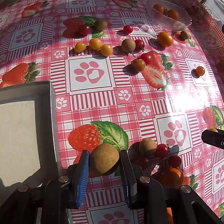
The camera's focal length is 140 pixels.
Edge to edge, the brown round fruit near (104, 159) spans 24 mm.
Seen from the camera, the white tray near (51, 123) lies at a depth of 153 mm.
Along the camera's viewing axis, the brown round fruit near (104, 159) is 107 mm out.
